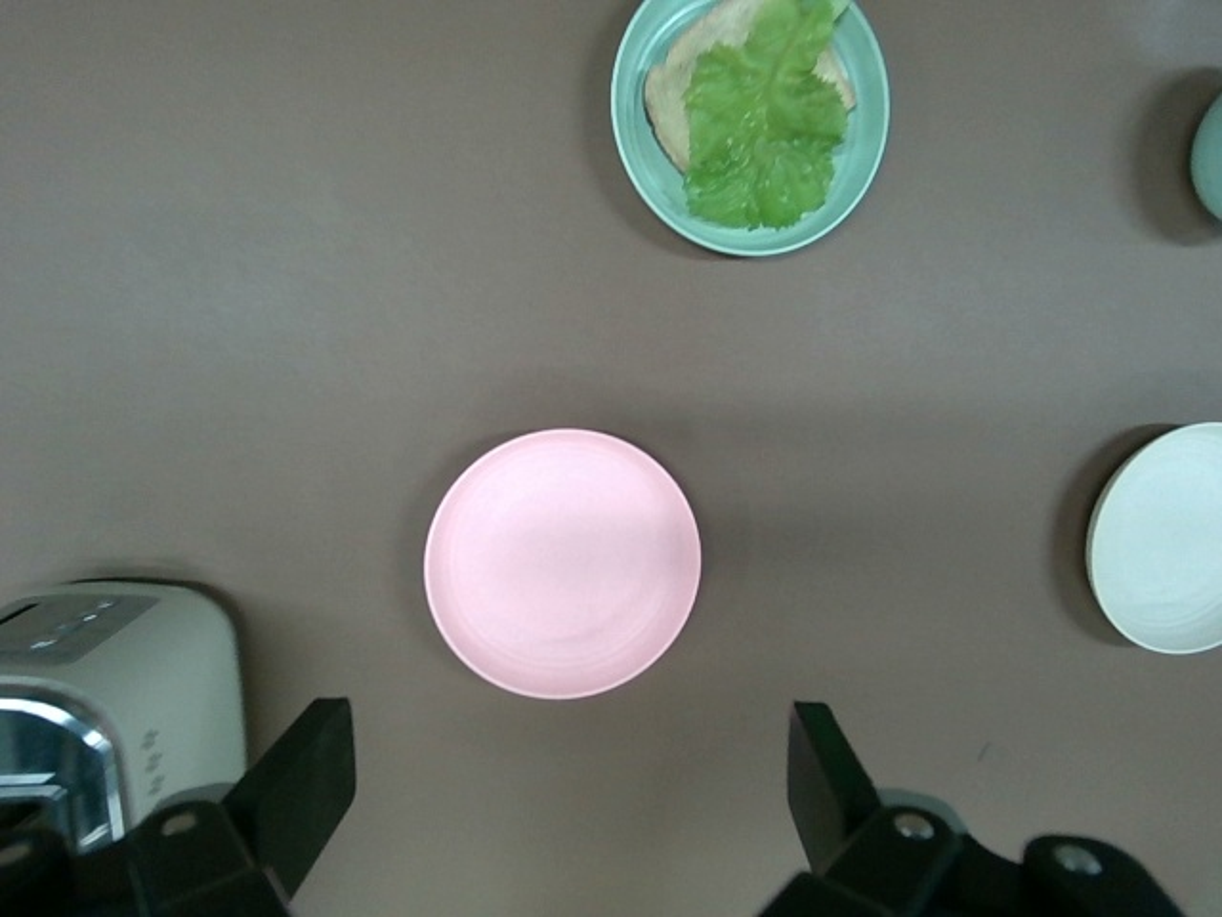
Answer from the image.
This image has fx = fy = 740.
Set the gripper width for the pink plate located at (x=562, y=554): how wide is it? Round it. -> My estimate is 20 centimetres.
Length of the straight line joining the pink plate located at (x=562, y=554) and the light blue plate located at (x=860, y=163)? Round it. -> Looks like 36 centimetres.
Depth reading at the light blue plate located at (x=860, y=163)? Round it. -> Depth: 53 centimetres.
